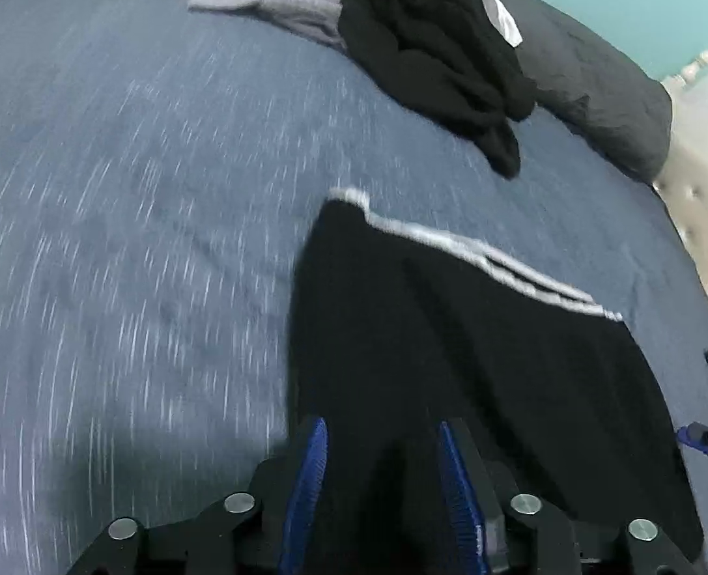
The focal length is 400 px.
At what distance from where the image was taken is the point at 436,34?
1.487 feet

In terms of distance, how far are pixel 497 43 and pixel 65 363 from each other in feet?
2.362

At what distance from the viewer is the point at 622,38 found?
2.869 ft

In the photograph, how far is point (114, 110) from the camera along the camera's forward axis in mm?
201

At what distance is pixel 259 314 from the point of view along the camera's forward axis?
184 mm

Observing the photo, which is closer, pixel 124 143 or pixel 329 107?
pixel 124 143

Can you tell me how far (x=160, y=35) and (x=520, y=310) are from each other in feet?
1.198

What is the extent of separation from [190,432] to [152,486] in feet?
0.089

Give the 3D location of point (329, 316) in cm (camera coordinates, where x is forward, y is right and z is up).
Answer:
(19.1, -1.1, -1.4)

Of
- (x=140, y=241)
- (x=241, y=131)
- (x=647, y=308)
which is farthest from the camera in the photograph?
(x=647, y=308)

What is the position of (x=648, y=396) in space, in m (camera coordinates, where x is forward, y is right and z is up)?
(0.317, 0.298, -0.106)

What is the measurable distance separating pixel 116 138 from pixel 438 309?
0.210 metres

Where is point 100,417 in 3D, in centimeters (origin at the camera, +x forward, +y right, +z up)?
(12.3, -9.6, -4.6)

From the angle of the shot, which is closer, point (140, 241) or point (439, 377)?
point (140, 241)

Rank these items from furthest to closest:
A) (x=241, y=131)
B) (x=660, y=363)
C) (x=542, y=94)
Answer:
(x=542, y=94) → (x=660, y=363) → (x=241, y=131)

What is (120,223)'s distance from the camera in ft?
0.553

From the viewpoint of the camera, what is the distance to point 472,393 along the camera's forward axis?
0.199 metres

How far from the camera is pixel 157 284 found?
164 mm

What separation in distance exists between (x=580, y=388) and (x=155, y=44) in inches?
17.04

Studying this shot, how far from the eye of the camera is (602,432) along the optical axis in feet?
0.830

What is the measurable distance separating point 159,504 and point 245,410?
5.4 cm

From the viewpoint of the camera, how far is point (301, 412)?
16.5 centimetres

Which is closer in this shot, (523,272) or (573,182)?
(523,272)
